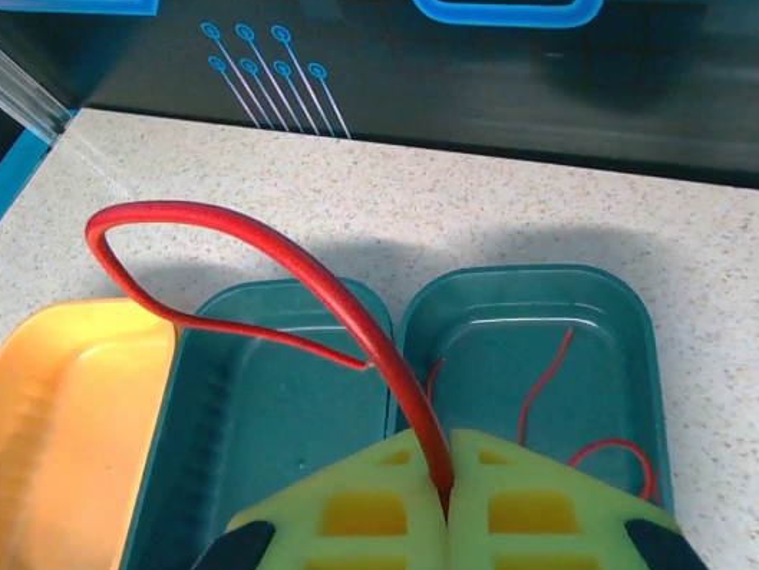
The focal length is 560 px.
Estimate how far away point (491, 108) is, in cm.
47.1
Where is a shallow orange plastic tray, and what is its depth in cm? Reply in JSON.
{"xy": [69, 402], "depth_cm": 47.8}
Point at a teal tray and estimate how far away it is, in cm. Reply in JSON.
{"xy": [497, 323], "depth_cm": 43.0}
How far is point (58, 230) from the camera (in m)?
0.588
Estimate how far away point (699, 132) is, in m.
0.425
